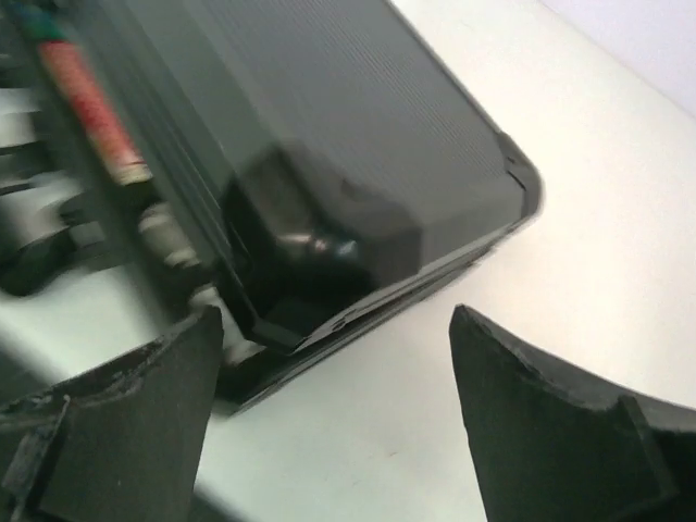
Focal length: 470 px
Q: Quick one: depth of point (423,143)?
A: Around 0.206 meters
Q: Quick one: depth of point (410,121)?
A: Around 0.211 meters
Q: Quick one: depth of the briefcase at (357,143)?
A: Around 0.178 meters
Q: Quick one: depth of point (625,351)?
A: Around 0.372 meters
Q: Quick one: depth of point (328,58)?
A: Around 0.207 meters
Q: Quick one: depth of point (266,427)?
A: Around 0.248 meters
